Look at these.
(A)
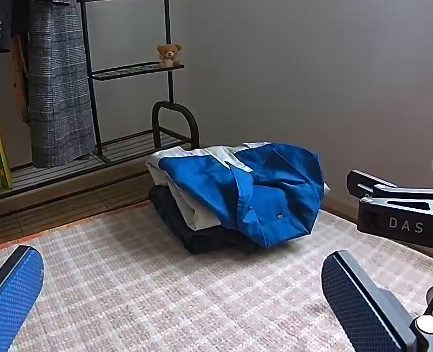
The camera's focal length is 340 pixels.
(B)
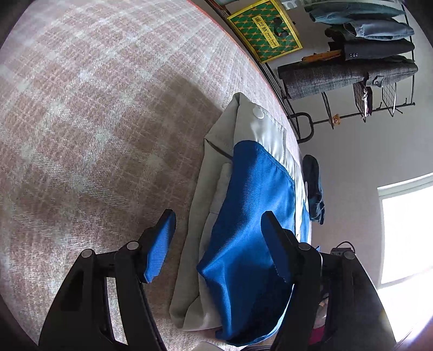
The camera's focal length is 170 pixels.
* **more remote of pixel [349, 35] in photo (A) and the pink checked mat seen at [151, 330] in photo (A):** pixel [349, 35] in photo (A)
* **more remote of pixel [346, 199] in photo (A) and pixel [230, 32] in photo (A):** pixel [230, 32] in photo (A)
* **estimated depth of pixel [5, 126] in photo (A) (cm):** 113
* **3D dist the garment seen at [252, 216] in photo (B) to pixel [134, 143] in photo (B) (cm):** 11
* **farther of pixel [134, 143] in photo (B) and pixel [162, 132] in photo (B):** pixel [162, 132] in photo (B)
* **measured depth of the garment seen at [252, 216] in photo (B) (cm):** 13
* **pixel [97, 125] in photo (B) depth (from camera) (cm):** 10
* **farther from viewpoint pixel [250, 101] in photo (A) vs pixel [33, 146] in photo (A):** pixel [250, 101] in photo (A)
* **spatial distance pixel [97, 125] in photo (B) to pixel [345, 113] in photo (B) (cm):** 176
